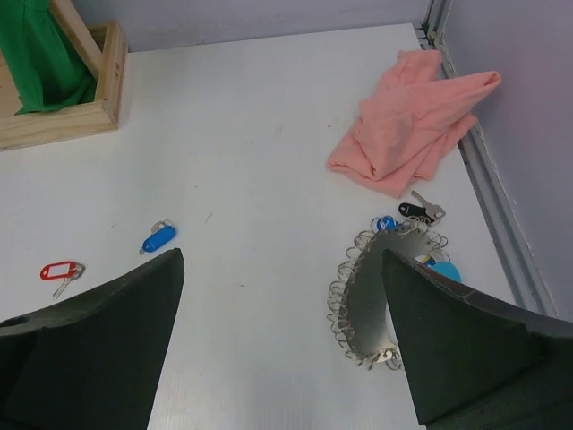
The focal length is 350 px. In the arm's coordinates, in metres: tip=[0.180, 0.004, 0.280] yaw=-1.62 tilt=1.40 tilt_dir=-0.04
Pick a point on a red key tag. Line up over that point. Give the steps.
Red key tag: at (56, 270)
Spot straight below the gripper: (307, 352)
Gap right in the picture ≈ -0.330 m
Gap up in the picture ≈ 0.108 m
Picture right, in the arm's axes = (cos(yaw), sin(yaw)) = (cos(-1.62), sin(-1.62)) = (-0.049, -0.999)
Picture up, in the arm's axes = (-sin(yaw), cos(yaw)) = (0.999, -0.049)
Move = gap right × picture right + gap up × picture up = -0.330 × (-0.049, -0.999) + 0.108 × (0.999, -0.049) = (0.124, 0.324) m
Target = tip + move = (0.180, 0.004) + (0.124, 0.324) = (0.304, 0.328) m
Length of the move = √(0.124² + 0.324²) = 0.347 m
Lined up already (within 0.02 m)? 0.347 ≥ 0.02, so no
